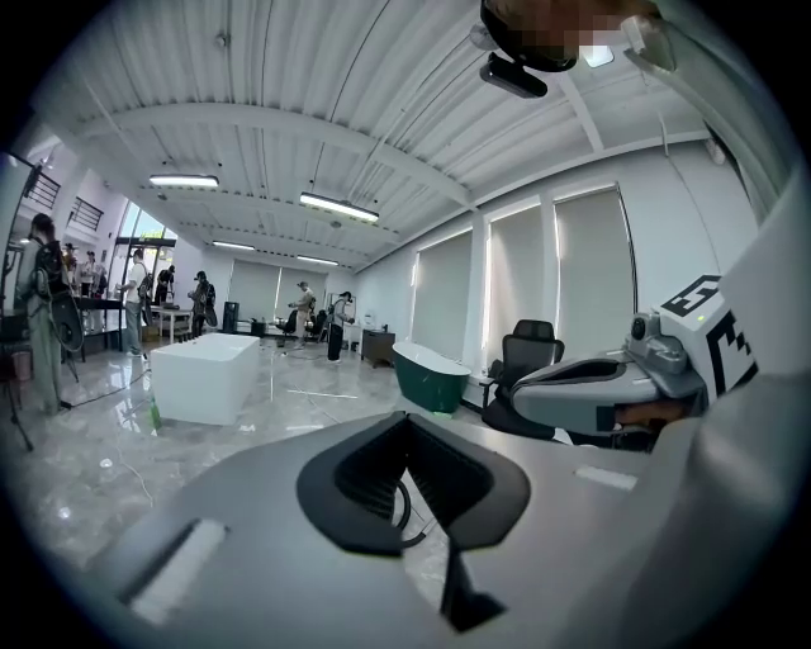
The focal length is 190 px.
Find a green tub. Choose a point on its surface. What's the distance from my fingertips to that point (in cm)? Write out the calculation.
Where the fingertips would meet: at (417, 411), depth ≈ 11.0 cm
Green tub: at (431, 382), depth ≈ 211.8 cm
Forward = object depth - fingertip depth = 211.8 - 11.0 = 200.8 cm
Right of the fingertips ≈ 30.5 cm
Down from the fingertips ≈ 62.0 cm
Straight-line distance = √(forward² + right² + down²) = √(200.8² + 30.5² + 62.0²) = 212.4 cm
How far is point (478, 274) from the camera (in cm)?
246.9
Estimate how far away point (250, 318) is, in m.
4.59
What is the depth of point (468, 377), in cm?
212.2
